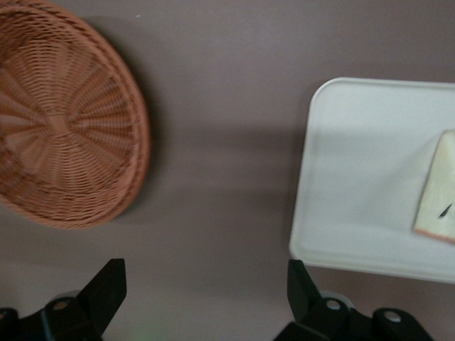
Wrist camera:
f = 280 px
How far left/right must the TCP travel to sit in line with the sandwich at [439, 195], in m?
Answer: 0.288 m right.
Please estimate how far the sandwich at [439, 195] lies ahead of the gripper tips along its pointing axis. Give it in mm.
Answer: About 195 mm.
